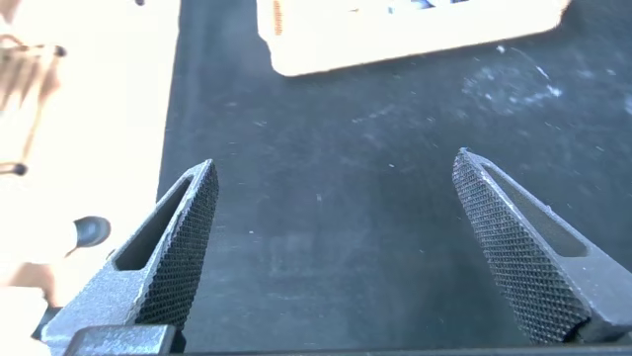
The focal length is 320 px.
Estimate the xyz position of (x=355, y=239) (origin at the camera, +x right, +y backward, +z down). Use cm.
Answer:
(5.2, -36.9, 7.3)

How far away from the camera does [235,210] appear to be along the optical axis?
1.345ft

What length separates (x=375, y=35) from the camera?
1.343 feet

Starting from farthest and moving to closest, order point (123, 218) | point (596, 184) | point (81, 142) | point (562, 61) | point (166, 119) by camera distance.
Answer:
1. point (81, 142)
2. point (123, 218)
3. point (166, 119)
4. point (562, 61)
5. point (596, 184)

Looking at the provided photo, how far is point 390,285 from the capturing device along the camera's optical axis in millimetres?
345

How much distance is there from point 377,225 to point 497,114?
207 mm

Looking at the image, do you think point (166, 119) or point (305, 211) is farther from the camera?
point (166, 119)

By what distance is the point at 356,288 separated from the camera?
0.349m

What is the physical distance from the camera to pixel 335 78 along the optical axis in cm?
45.9

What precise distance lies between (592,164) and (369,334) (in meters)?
0.309

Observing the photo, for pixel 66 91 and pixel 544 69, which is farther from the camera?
pixel 66 91

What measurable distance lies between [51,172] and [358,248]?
4.199ft

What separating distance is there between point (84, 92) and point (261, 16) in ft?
3.959

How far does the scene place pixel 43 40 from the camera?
58.96 inches

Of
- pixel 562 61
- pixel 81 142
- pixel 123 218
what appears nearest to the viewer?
pixel 562 61

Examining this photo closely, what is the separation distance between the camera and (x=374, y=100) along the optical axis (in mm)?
433

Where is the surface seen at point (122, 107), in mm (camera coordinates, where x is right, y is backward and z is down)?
(-705, -1196, -262)

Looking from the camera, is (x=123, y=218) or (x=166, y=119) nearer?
(x=166, y=119)

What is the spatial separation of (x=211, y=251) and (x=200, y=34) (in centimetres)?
37.6

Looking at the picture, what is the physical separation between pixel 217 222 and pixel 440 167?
285 millimetres

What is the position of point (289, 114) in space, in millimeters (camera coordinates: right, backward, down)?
(-28, -450, -88)

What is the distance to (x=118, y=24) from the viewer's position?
54.64 inches

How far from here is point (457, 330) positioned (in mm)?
317
